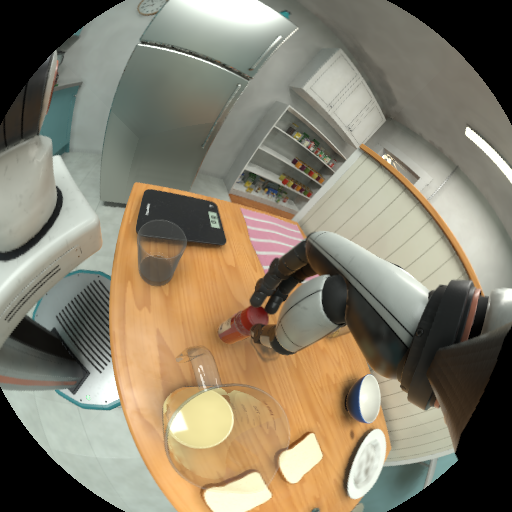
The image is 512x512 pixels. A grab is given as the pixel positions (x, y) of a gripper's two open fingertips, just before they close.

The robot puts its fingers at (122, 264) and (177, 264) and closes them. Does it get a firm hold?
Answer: No

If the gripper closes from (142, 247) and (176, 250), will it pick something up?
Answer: No

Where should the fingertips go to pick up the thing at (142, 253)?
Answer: [[134, 243], [185, 255]]

